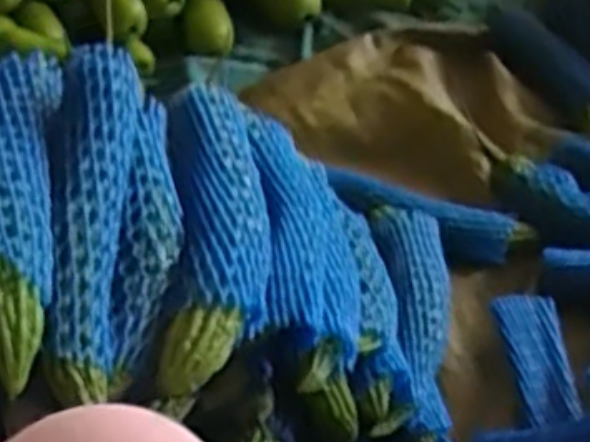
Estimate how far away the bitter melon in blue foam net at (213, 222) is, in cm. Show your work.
Opposite edges: (209, 84), (194, 394)
Physical size ≈ 22.7 cm
Size in pixels = √((209 - 194)² + (394 - 84)²) = 310 px
Focal length ≈ 940 px
Distance from the camera = focal length × physical size / size in pixels = 940 × 22.7 / 310 = 68.8 cm
